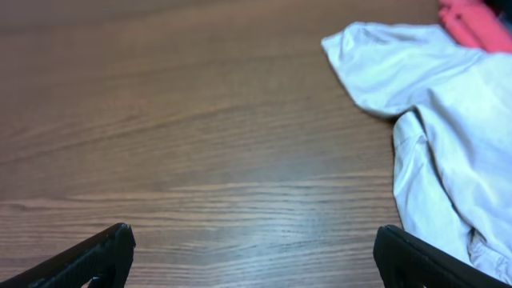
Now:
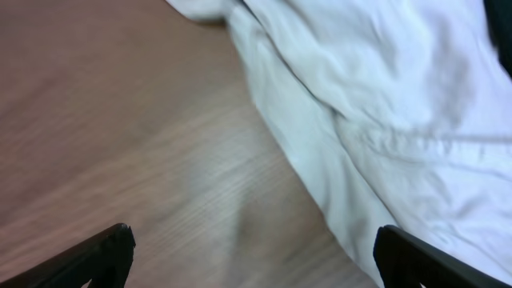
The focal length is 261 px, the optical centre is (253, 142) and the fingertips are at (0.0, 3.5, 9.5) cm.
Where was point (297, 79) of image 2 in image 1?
[443, 190]
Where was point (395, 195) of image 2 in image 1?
out of view
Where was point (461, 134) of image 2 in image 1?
out of view
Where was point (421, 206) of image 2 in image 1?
out of view
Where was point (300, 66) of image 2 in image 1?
[452, 179]
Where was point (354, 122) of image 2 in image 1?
[492, 248]
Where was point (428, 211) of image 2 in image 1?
out of view
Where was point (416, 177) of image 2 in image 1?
out of view
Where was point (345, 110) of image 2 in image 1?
[486, 234]
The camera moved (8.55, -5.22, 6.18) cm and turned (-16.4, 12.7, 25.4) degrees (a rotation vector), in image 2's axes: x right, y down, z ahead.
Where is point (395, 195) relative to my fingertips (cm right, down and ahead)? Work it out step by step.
In image 1: out of view, so can't triangulate
Depth ≈ 22.9 cm
Right of the camera = (x − centre x) × depth / focal length = (395 − 253) × 22.9 / 261 = 12.5 cm
Down from the camera = (y − centre y) × depth / focal length = (195 − 142) × 22.9 / 261 = 4.7 cm
Offset = (right, down, depth) − fingertips = (12.5, 4.7, 22.9) − (0.0, 3.5, 9.5) = (12.5, 1.2, 13.4) cm
Between the fingers? no
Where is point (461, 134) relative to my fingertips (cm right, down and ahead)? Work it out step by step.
In image 1: out of view, so can't triangulate
Depth ≈ 22.5 cm
Right of the camera ≈ 18.2 cm
Down from the camera ≈ -0.8 cm
Offset = (right, down, depth) − fingertips = (18.2, -0.8, 22.5) − (0.0, 3.5, 9.5) = (18.2, -4.3, 13.0) cm
Between the fingers? no
